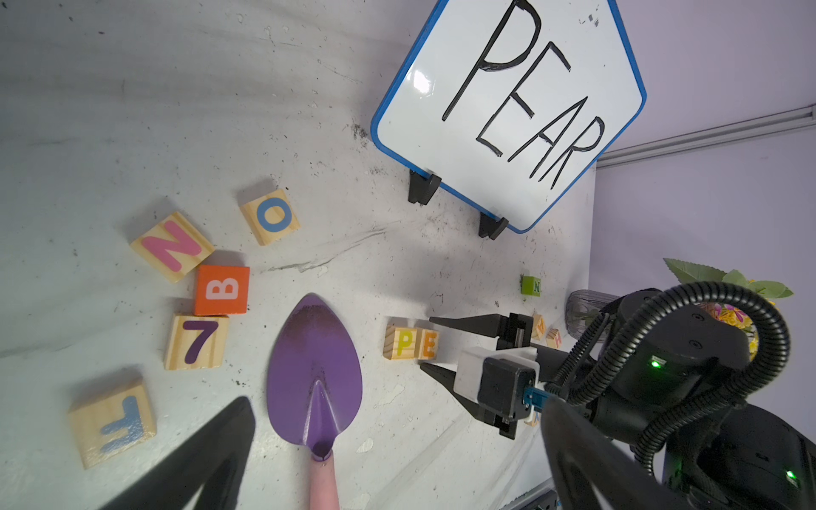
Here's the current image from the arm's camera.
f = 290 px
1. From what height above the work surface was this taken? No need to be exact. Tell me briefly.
It's 230 mm up.
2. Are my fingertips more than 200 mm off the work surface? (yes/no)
no
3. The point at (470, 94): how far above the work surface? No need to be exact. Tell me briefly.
It's 76 mm up.
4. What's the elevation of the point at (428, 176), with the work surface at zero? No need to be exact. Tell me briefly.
It's 23 mm up.
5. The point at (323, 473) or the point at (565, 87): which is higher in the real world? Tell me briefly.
The point at (565, 87) is higher.
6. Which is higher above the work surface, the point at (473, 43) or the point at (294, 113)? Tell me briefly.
The point at (473, 43) is higher.
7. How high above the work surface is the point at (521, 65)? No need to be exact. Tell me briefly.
Its height is 107 mm.
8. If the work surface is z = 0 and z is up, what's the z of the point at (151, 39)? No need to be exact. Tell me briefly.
It's 0 mm up.
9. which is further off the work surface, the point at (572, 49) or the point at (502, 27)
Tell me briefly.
It's the point at (572, 49).
